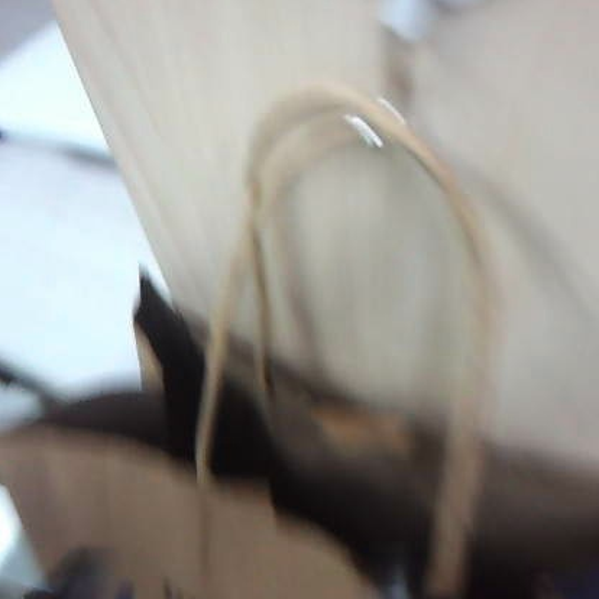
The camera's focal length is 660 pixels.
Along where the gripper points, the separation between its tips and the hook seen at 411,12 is 2 inches.
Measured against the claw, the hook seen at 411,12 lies right.
